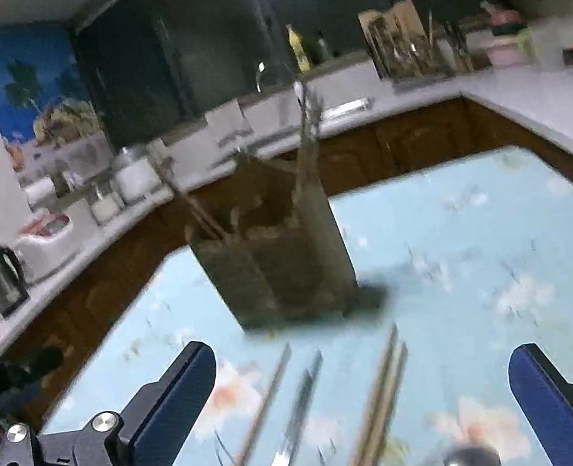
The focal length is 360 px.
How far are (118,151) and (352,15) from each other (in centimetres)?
182.0

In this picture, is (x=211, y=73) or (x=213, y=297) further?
(x=211, y=73)

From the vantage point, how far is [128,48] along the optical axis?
2124mm

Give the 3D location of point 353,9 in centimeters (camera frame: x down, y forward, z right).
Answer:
(-121.8, 169.0, 30.9)

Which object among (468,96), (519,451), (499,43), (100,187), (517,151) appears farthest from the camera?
(100,187)

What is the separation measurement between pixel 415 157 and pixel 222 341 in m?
1.12

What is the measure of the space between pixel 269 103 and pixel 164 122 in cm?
81.3

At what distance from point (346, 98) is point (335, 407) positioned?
5.703 feet

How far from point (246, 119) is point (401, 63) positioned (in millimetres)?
908

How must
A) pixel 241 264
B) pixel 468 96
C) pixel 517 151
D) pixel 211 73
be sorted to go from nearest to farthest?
pixel 241 264 < pixel 517 151 < pixel 468 96 < pixel 211 73

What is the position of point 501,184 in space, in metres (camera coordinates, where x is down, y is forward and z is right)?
(-0.074, 0.467, 0.314)

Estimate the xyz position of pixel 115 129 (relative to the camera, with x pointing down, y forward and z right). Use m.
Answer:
(-0.737, 2.371, -1.277)

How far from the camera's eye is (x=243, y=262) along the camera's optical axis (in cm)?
38.2

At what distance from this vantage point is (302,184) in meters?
0.36

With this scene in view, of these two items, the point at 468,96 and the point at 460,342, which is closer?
the point at 460,342

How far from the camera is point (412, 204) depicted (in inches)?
21.16

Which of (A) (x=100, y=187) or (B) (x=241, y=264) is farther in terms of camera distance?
(A) (x=100, y=187)

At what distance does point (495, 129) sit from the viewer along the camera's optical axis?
851mm

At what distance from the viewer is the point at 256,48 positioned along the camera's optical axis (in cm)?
193.5

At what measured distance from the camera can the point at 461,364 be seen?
24.5 centimetres

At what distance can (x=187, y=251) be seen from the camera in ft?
2.71

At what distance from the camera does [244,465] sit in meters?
0.25

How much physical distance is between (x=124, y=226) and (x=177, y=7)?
1472 millimetres
